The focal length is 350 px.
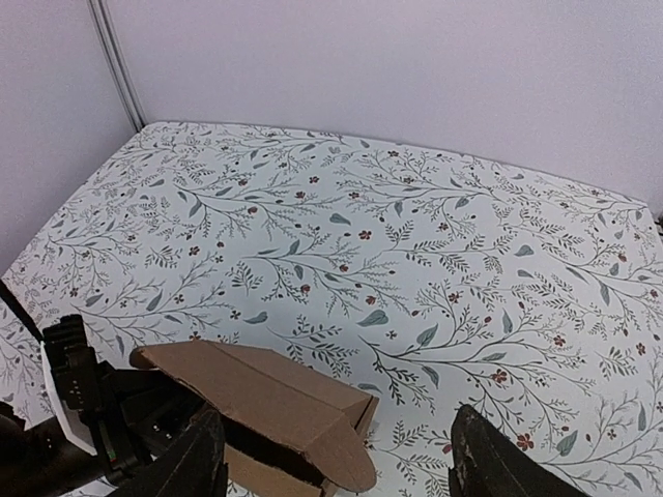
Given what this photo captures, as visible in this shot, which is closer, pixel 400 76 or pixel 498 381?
pixel 498 381

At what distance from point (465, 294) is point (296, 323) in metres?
0.197

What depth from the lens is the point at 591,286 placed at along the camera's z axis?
1.237 feet

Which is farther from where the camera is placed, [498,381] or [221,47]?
[221,47]

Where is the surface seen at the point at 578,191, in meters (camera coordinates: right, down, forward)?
(0.418, -0.094, 0.497)

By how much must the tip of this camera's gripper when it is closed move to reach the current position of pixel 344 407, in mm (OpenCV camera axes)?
(6, 44, 105)

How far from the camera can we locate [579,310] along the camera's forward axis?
0.358 meters

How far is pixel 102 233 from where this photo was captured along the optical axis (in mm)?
511

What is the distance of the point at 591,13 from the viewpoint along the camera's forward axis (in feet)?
1.056

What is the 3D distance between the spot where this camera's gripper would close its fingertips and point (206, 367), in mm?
108

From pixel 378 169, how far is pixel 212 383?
0.459 meters

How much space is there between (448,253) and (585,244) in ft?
0.724

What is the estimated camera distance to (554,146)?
493 millimetres

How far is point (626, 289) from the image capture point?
0.366 m

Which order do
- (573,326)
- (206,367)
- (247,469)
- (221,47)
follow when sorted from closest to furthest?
(206,367) < (247,469) < (573,326) < (221,47)

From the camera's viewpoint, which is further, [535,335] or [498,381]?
[535,335]

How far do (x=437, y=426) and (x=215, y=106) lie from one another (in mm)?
702

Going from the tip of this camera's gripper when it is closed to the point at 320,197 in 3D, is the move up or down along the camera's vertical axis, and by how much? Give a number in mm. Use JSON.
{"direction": "up", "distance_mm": 125}

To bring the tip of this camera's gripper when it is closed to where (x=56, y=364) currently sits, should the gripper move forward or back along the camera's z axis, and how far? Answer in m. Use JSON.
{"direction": "forward", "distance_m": 0.036}

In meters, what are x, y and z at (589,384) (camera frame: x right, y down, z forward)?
(0.282, 0.151, 0.296)

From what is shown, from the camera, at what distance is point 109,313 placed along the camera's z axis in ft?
1.324

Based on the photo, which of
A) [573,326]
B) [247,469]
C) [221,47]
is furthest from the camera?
[221,47]

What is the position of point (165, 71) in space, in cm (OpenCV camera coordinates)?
(-36.8, -38.3, 65.1)

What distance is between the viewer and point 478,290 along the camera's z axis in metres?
0.392

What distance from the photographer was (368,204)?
50.3 cm

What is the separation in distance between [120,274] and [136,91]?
1.738 feet

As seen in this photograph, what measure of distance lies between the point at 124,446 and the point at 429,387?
0.274 metres
